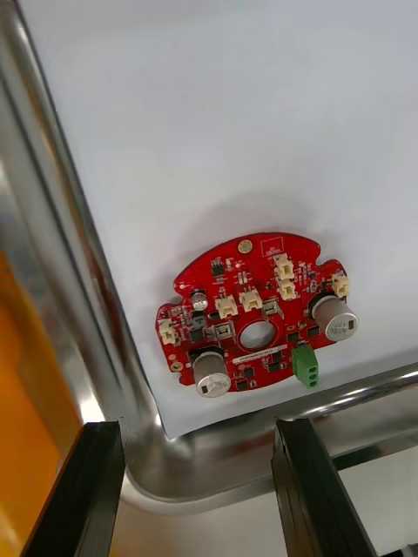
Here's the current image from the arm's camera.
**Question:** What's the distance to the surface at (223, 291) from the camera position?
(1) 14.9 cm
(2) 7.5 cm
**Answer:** 1

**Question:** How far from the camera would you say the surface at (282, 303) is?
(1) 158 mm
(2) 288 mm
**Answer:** 1

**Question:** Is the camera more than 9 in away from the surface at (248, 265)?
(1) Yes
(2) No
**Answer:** 2

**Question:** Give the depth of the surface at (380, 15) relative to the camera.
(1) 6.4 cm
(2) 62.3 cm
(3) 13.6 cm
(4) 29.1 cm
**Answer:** 3

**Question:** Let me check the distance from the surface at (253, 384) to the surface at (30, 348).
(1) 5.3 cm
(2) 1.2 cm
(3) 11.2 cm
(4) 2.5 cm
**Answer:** 3

